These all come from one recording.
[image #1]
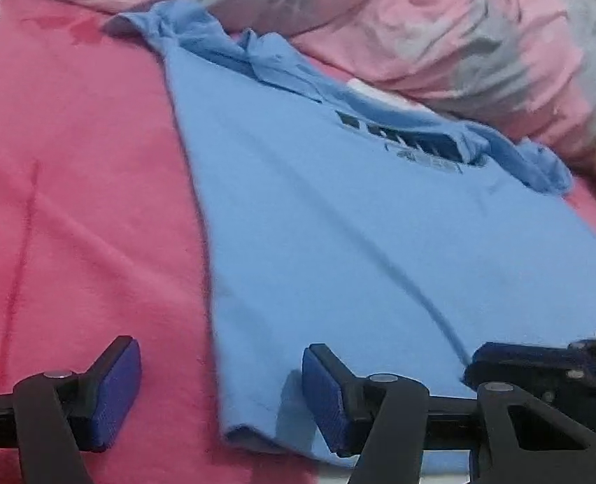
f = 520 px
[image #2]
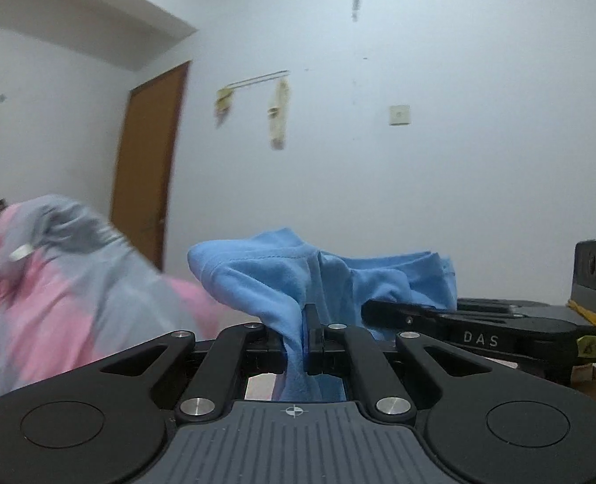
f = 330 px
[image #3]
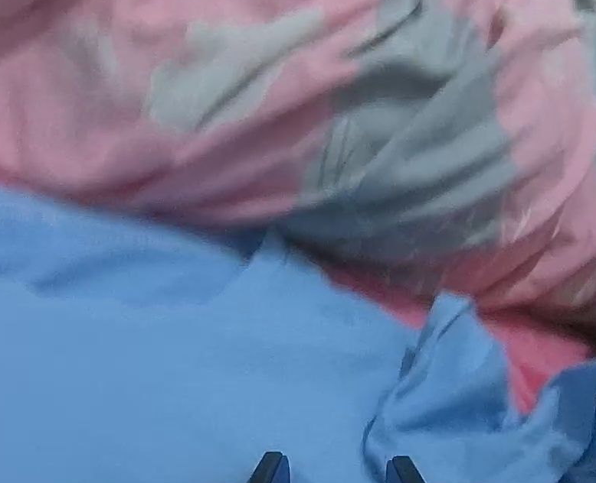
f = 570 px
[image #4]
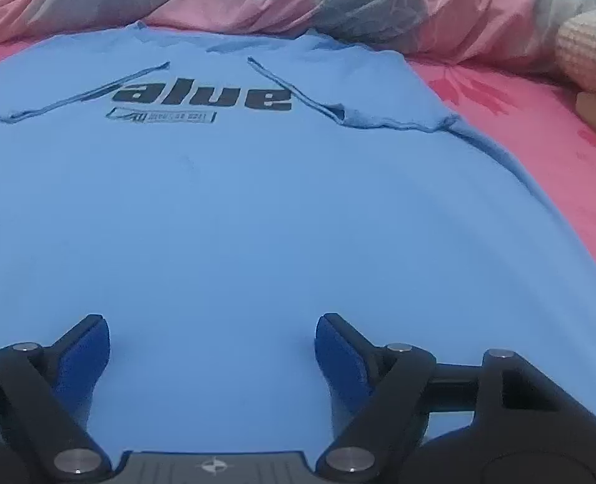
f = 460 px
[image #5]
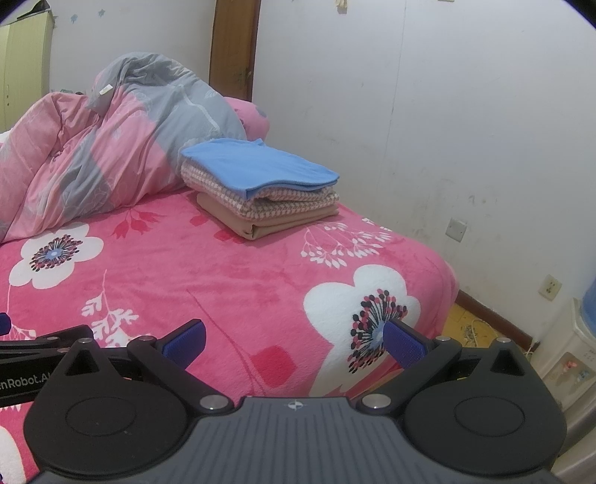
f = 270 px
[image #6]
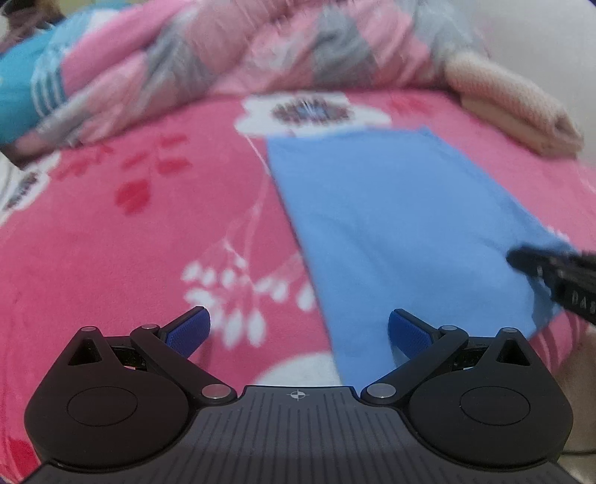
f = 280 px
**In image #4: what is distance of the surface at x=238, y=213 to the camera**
About 21 centimetres

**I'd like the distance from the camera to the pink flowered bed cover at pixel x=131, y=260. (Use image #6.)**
About 20 centimetres

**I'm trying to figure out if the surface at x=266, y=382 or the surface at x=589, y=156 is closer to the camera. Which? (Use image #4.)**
The surface at x=266, y=382

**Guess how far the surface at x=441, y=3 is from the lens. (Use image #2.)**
About 112 centimetres

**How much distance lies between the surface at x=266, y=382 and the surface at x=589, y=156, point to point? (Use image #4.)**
About 38 centimetres

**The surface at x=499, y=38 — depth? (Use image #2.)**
About 101 centimetres

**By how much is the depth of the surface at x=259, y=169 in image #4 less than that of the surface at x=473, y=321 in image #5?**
81 centimetres

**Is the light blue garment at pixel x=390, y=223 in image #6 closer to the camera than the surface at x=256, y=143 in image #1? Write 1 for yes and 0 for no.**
1

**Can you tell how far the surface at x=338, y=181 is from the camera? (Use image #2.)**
About 137 centimetres

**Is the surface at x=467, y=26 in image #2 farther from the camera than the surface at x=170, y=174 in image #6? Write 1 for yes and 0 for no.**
1

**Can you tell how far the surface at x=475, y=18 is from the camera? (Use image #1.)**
About 65 centimetres

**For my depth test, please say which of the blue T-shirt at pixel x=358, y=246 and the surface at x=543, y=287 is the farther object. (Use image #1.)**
The surface at x=543, y=287

